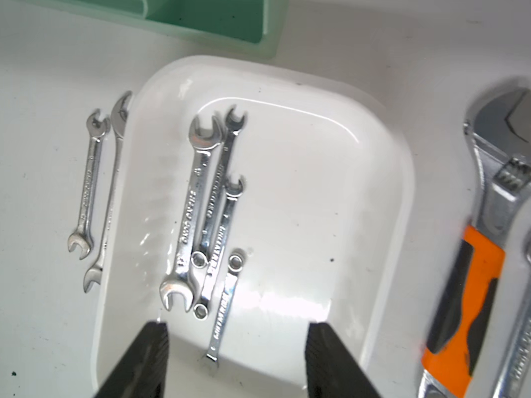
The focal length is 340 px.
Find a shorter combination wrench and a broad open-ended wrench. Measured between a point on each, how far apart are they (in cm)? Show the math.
Shorter combination wrench: at (99, 128), depth ~ 28.4 cm
Broad open-ended wrench: at (175, 285), depth ~ 27.3 cm
Difference across the image ~ 13.7 cm
Depth difference = 28.4 - 27.3 = 1.1 cm
Distance = sqrt(difference across the image**2 + depth difference**2) = sqrt(13.7**2 + 1.1**2) = 13.7 cm
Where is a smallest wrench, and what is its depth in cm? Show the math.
Pixel: (235, 262)
Edge pixels: (209, 358), (239, 249)
Span in the image = sqrt((239 - 209)**2 + (358 - 249)**2) = 113 px
Actual span ~ 9.0 cm
Distance from the camera = focal length * actual span / span in the image = 340 * 9.0 / 113 = 27.1 cm
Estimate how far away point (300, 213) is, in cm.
24.2
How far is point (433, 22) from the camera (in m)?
0.212
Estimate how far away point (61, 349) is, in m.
0.315
